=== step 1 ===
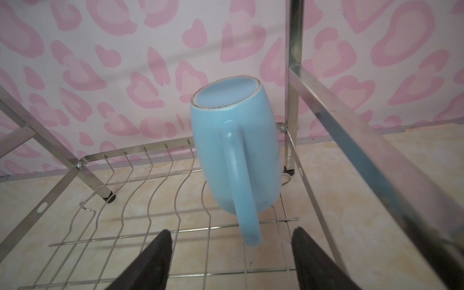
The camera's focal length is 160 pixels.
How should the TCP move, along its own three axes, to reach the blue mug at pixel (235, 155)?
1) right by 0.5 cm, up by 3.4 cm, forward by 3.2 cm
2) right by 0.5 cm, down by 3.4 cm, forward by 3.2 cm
1
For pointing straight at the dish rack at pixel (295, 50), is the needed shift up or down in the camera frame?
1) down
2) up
2
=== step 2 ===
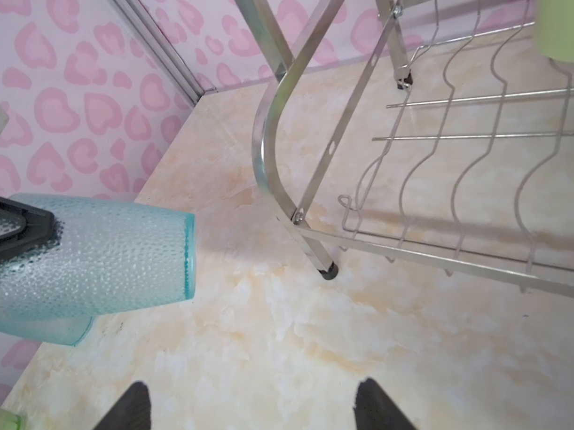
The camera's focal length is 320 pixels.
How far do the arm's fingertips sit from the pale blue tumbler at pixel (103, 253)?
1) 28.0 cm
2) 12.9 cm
2
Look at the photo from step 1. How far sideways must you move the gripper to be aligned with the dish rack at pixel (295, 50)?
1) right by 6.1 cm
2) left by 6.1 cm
1
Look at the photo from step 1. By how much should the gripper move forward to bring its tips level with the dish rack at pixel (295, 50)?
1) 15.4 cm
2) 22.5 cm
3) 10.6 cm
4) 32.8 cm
3
